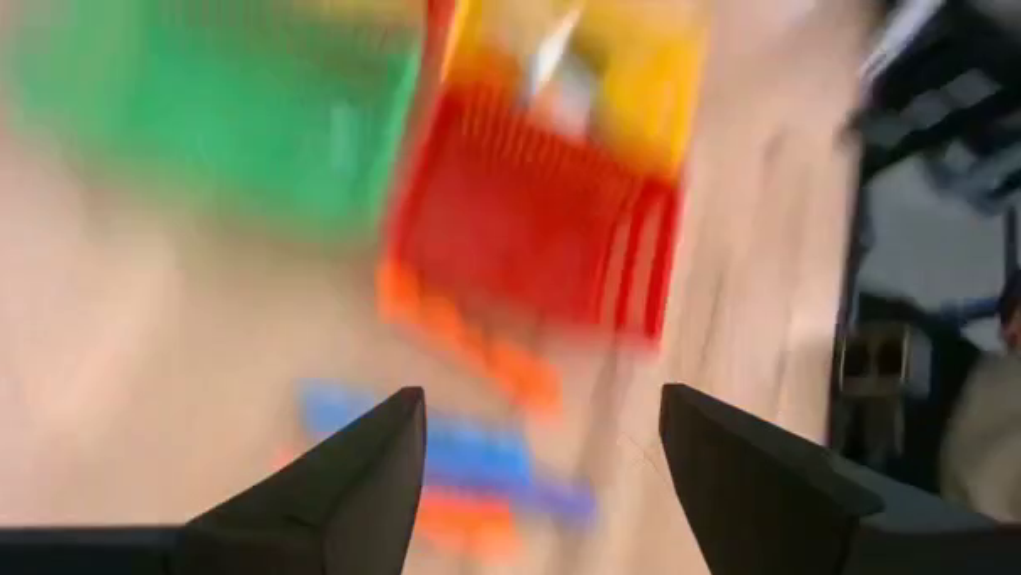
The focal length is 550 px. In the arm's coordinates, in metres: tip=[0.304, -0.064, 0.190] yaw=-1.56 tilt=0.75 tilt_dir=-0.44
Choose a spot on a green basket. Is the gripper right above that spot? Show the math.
Green basket: pixel (240, 98)
Going straight down, the gripper lands at: (372, 452)
Error right in the picture ≈ -0.082 m
Error up in the picture ≈ 0.178 m
Picture right, in the arm's axes = (cos(yaw), sin(yaw)) = (cos(-1.56), sin(-1.56)) = (0.011, -1.000)
Picture up, in the arm's axes = (-sin(yaw), cos(yaw)) = (1.000, 0.011)
Move = error right × picture right + error up × picture up = -0.082 × (0.011, -1.000) + 0.178 × (1.000, 0.011) = (0.177, 0.084) m
Target = tip + move = (0.304, -0.064) + (0.177, 0.084) = (0.481, 0.020) m
Length of the move = √(0.177² + 0.084²) = 0.196 m
Lined up (within 0.02 m)? 0.196 ≥ 0.02, so no
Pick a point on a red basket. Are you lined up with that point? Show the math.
Red basket: pixel (536, 225)
Going straight down, the gripper lands at: (372, 452)
Error right in the picture ≈ 0.088 m
Error up in the picture ≈ 0.133 m
Picture right, in the arm's axes = (cos(yaw), sin(yaw)) = (cos(-1.56), sin(-1.56)) = (0.011, -1.000)
Picture up, in the arm's axes = (-sin(yaw), cos(yaw)) = (1.000, 0.011)
Move = error right × picture right + error up × picture up = 0.088 × (0.011, -1.000) + 0.133 × (1.000, 0.011) = (0.134, -0.087) m
Target = tip + move = (0.304, -0.064) + (0.134, -0.087) = (0.438, -0.151) m
Length of the move = √(0.134² + (-0.087)²) = 0.160 m
Lined up (within 0.02 m)? 0.160 ≥ 0.02, so no
